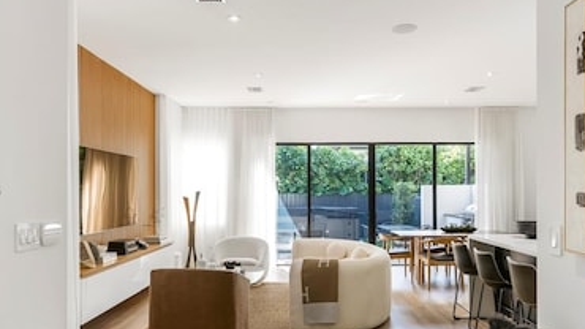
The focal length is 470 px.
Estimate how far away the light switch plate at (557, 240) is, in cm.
187.5
